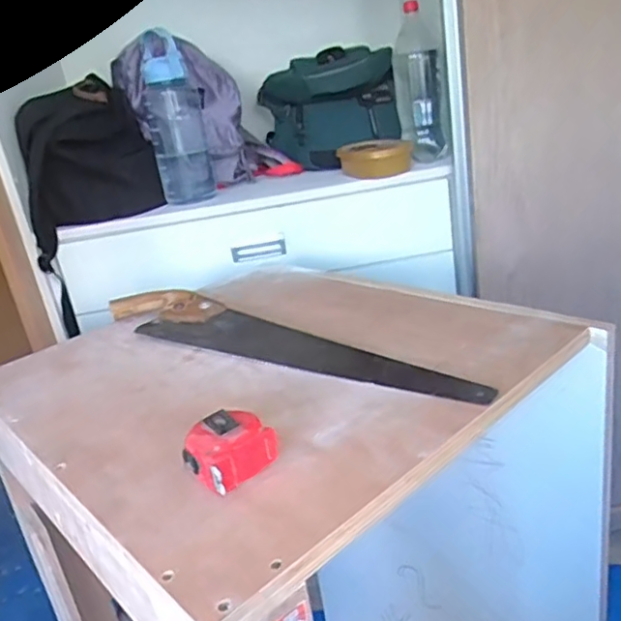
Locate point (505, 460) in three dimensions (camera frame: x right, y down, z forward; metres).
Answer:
(0.251, 0.194, 0.771)

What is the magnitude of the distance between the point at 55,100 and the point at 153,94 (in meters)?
0.182

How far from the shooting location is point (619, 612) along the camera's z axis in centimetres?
118.3

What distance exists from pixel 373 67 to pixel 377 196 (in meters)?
0.290

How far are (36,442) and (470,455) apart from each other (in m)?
0.542

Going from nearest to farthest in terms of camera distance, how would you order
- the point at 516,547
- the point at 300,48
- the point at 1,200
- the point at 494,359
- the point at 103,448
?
the point at 103,448
the point at 494,359
the point at 516,547
the point at 1,200
the point at 300,48

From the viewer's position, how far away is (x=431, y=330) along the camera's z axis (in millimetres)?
674

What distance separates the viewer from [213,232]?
115.5 cm

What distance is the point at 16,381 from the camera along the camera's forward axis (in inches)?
27.67

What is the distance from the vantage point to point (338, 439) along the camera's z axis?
0.500 m

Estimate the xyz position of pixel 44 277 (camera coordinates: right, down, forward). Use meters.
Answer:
(-0.507, -0.064, 1.141)

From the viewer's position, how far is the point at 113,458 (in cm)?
52.1

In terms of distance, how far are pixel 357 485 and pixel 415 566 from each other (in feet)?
2.136

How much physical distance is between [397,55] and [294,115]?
0.274 m

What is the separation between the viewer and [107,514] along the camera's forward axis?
1.482 ft

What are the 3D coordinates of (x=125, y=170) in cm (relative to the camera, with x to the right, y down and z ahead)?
(-34.5, -26.0, 111.2)

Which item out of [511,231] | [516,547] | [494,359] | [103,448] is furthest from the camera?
[511,231]

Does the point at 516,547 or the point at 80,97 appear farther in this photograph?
the point at 80,97

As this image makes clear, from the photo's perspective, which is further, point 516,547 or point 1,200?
point 1,200

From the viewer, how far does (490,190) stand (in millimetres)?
1096

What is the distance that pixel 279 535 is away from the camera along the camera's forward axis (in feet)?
1.332

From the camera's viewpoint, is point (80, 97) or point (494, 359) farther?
point (80, 97)

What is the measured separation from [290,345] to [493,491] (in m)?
0.361
